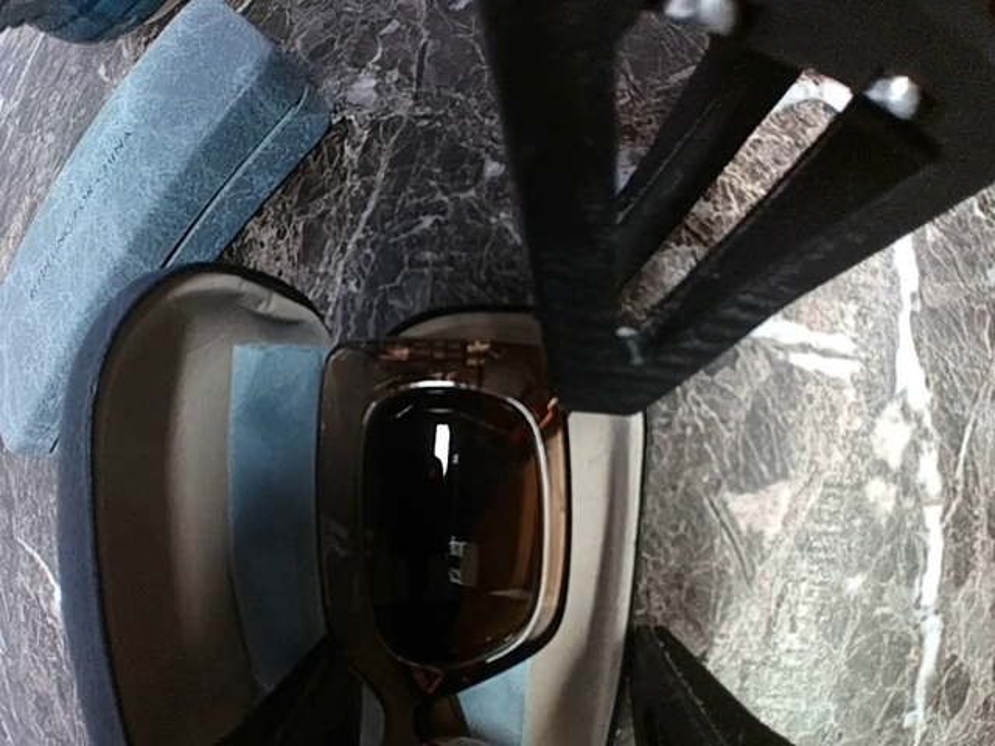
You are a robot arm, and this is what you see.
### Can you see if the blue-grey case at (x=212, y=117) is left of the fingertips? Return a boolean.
True

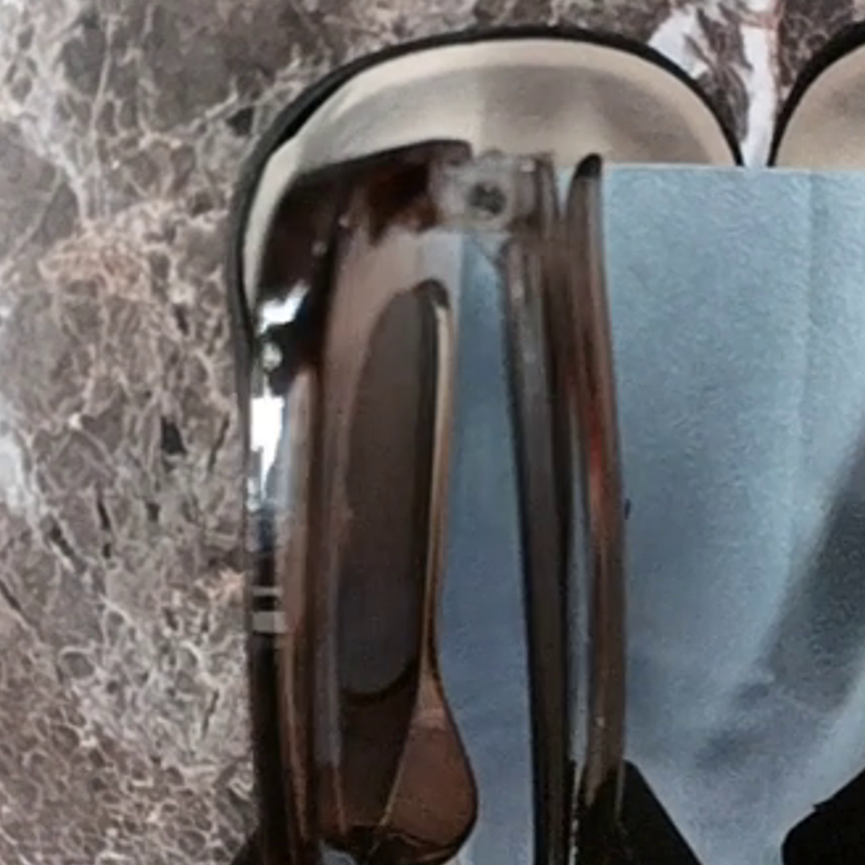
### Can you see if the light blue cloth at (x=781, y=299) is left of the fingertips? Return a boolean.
False

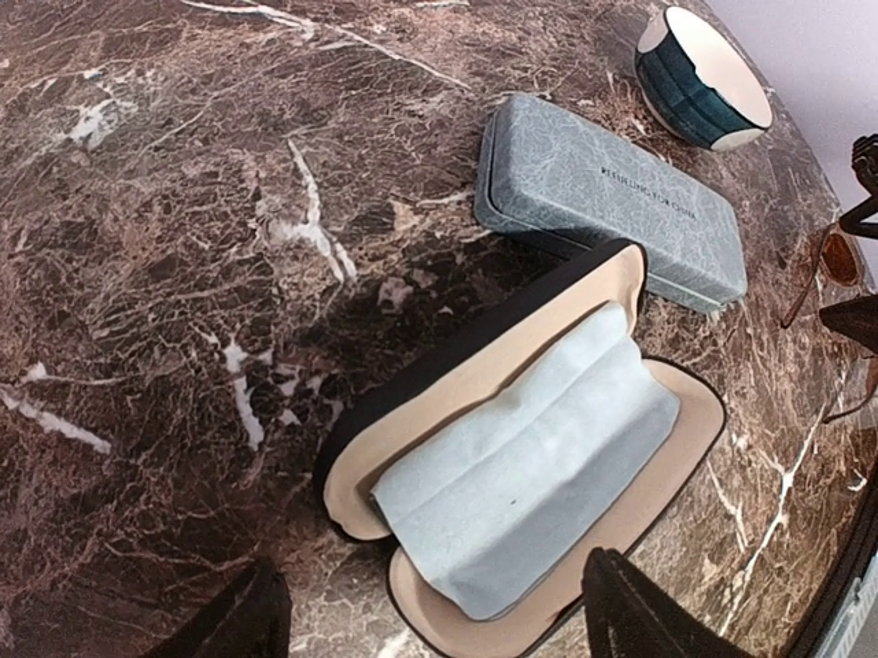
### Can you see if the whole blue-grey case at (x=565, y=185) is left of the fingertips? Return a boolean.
False

